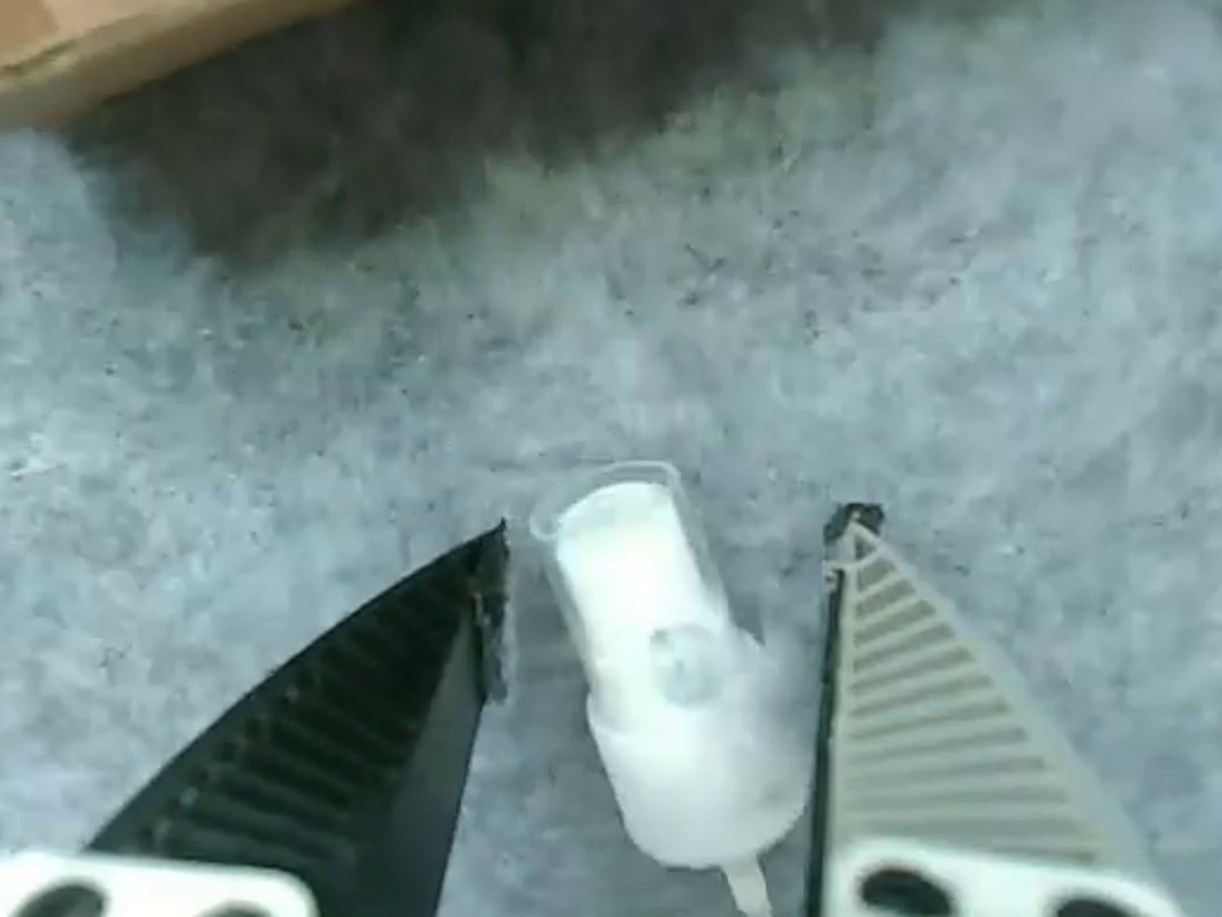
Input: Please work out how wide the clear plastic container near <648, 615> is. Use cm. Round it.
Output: 2 centimetres
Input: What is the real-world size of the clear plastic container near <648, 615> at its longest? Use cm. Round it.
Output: 3 centimetres
